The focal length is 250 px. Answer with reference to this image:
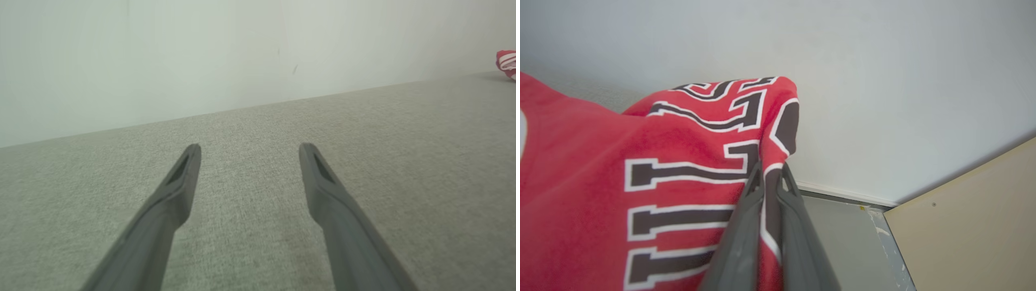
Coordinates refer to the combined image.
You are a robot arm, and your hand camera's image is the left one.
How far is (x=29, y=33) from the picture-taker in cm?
34.1

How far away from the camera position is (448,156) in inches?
6.83

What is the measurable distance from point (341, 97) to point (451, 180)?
0.553 feet

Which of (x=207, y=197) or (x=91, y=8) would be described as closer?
(x=207, y=197)

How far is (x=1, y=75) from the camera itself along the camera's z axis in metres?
0.353

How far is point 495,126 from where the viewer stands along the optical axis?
8.04 inches

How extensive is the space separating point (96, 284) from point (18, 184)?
7.80 inches

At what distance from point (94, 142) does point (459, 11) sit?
690 millimetres

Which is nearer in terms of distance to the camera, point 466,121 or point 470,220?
point 470,220

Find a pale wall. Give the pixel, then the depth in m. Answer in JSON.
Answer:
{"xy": [176, 27], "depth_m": 0.390}

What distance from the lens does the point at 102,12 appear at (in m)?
0.354

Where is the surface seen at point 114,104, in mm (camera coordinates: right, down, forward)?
(-247, -72, 415)

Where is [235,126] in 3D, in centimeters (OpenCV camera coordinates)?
(-2.1, -1.9, 24.2)

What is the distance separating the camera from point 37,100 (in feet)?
1.253

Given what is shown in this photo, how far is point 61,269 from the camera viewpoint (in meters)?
0.113

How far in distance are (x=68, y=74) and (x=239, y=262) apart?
43.1cm

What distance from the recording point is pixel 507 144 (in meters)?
0.181

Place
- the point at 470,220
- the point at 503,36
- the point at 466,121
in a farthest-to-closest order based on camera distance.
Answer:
1. the point at 503,36
2. the point at 466,121
3. the point at 470,220
